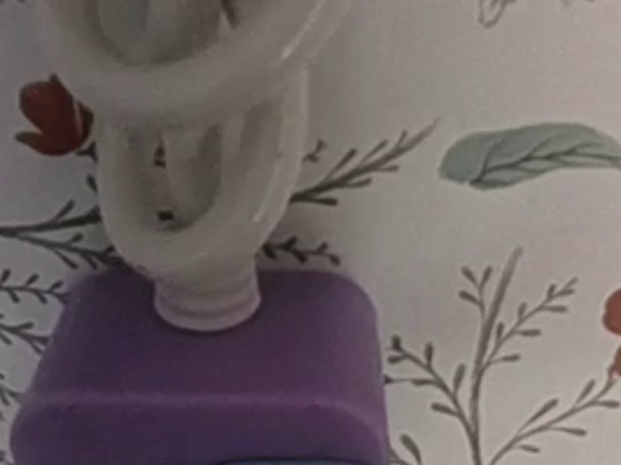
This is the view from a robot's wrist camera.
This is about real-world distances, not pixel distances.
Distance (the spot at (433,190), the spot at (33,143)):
5.8 cm
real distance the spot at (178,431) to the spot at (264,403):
1.1 cm
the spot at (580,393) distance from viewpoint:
12.7 cm
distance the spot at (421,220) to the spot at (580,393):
4.3 cm
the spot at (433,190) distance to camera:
11.2 cm
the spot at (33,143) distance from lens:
11.0 cm
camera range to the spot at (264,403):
9.3 cm
